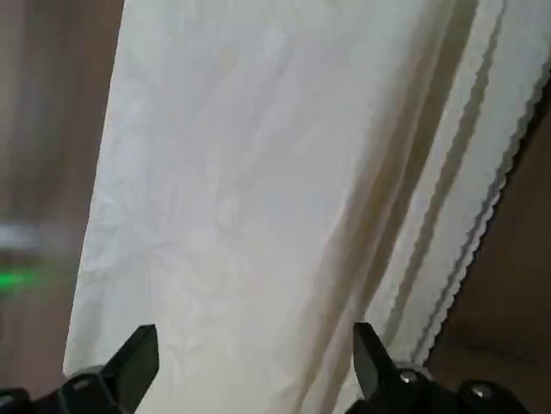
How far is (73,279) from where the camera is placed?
1.469 ft

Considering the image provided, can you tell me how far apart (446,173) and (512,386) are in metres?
0.091

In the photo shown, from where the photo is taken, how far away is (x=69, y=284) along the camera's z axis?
18.10 inches

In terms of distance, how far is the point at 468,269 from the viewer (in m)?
0.144

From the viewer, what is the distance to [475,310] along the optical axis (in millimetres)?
142

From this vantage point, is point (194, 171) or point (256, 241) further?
point (194, 171)

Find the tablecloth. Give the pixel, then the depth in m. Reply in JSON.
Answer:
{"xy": [259, 172], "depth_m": 0.224}

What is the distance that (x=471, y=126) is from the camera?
0.465ft

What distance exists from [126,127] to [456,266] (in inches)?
12.84

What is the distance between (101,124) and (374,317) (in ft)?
1.241

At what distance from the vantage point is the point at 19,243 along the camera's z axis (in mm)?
635

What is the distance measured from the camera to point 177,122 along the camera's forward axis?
288mm

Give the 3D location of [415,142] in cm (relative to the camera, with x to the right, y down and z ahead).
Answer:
(6.6, -3.1, 15.9)

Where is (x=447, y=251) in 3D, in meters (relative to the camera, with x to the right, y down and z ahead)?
(0.076, 0.019, 0.147)

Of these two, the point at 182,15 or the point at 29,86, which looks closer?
the point at 182,15

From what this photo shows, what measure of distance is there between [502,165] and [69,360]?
50.5 centimetres

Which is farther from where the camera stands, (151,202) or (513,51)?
(151,202)

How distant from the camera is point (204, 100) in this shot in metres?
0.264
